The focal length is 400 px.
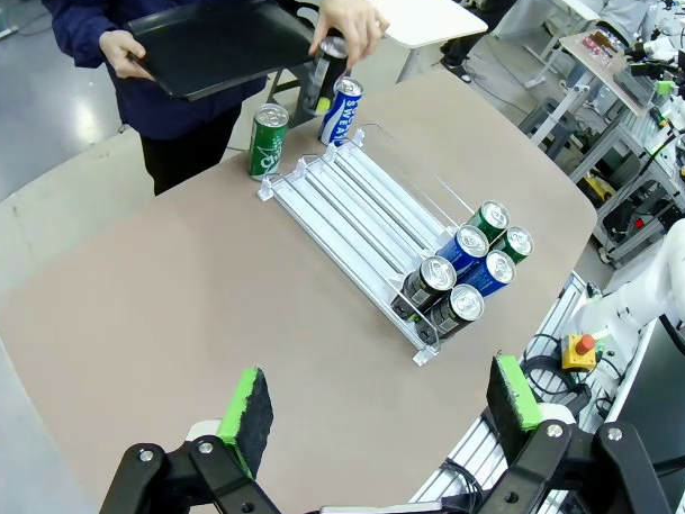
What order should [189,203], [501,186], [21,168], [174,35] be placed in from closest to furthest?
1. [174,35]
2. [189,203]
3. [501,186]
4. [21,168]

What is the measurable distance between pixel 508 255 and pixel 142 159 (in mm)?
1692

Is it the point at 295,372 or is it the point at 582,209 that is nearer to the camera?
the point at 295,372

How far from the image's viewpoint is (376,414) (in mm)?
542

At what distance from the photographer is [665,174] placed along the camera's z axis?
5.305 feet

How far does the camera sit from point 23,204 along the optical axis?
4.712ft

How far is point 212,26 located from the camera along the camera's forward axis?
0.547m

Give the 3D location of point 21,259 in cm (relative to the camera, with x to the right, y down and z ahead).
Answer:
(-135.4, -0.5, 133.7)

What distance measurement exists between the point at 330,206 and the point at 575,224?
61.5 centimetres

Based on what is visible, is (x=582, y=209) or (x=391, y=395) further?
(x=582, y=209)

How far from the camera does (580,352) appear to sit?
779 millimetres

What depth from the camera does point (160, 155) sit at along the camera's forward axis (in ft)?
2.818

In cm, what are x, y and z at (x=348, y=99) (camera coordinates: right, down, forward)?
(0.8, -27.1, 66.4)

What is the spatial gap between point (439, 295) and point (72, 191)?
1.715 meters

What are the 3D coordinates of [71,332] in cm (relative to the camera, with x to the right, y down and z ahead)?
(-38.0, 10.1, 47.4)

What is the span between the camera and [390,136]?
824mm

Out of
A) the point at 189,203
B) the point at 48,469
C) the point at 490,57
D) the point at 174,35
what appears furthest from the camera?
the point at 490,57

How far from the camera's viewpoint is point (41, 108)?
1.683 metres

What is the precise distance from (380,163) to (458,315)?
0.379 m

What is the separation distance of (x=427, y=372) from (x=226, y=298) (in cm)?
32.1

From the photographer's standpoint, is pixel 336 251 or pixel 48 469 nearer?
pixel 48 469

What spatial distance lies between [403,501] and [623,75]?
2262 mm

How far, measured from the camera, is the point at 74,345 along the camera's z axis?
467 millimetres
